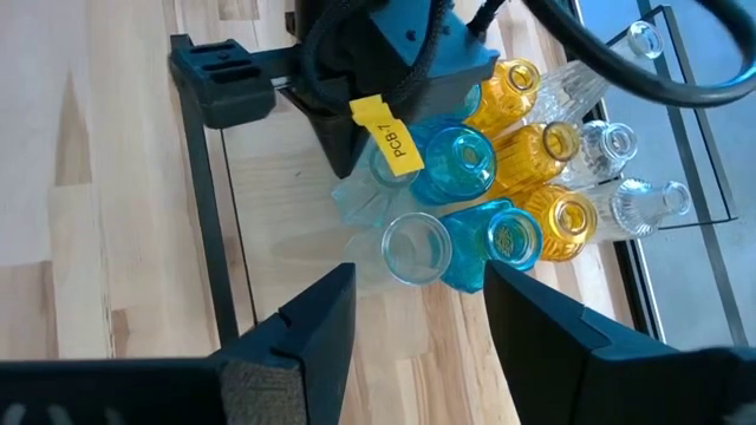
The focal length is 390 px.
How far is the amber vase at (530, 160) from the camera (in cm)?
35.0
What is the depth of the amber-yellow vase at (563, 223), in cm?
33.8
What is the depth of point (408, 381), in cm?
41.7
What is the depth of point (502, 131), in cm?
37.8
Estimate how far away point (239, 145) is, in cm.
36.9
